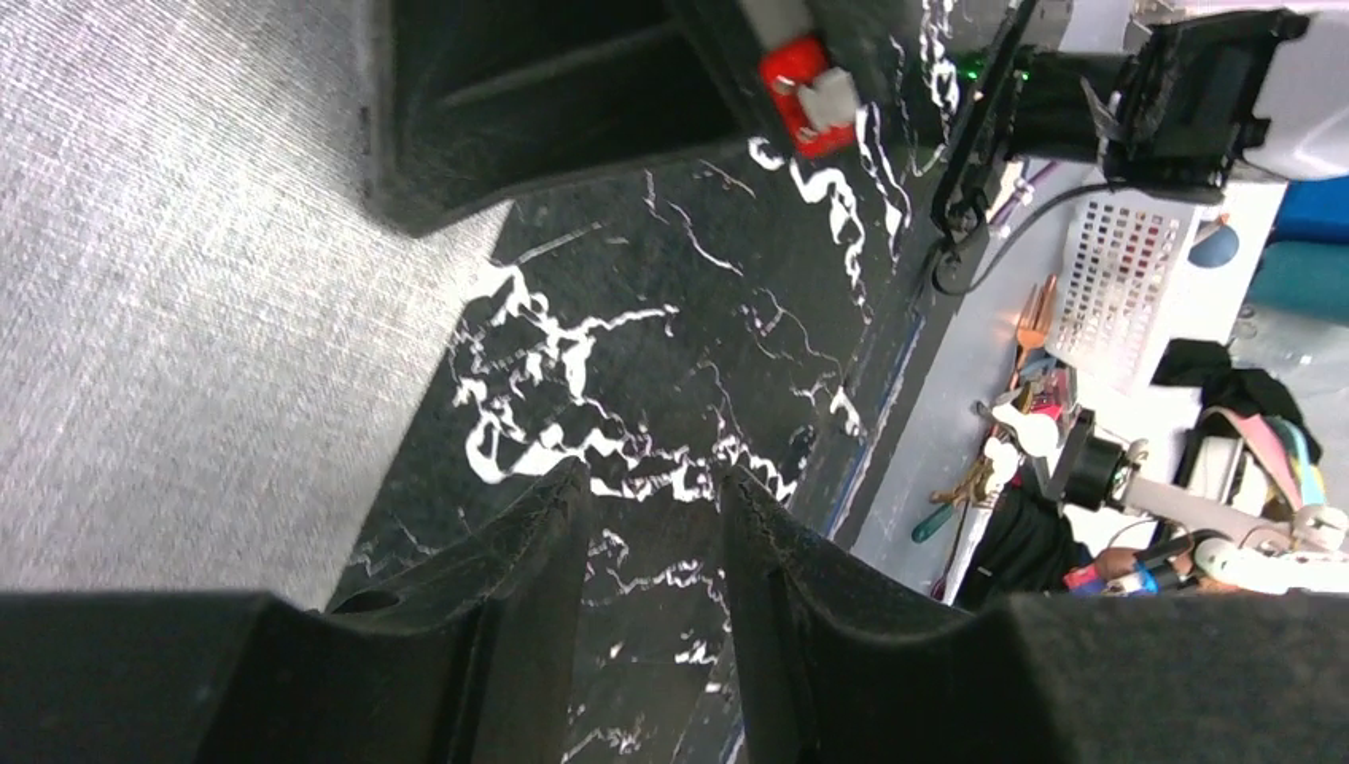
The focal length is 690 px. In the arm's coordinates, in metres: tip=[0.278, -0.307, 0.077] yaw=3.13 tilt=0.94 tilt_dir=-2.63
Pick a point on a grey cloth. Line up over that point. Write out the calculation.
Grey cloth: pixel (226, 322)
Spot straight below the gripper: (475, 387)
Error right in the image: about -0.054 m
Error up in the image: about 0.034 m
Image right, in the arm's axes = (cos(yaw), sin(yaw)) = (cos(3.13), sin(3.13)) = (-1.000, 0.012)
Image up, in the arm's axes = (-sin(yaw), cos(yaw)) = (-0.012, -1.000)
Move = error right * image right + error up * image up = -0.054 * (-1.000, 0.012) + 0.034 * (-0.012, -1.000) = (0.054, -0.035) m
New position = tip + move = (0.278, -0.307) + (0.054, -0.035) = (0.332, -0.342) m
Length of the move = sqrt(0.054^2 + (-0.035)^2) = 0.064 m
Lined up before moving (within 0.02 m)? 0.064 >= 0.02, so no
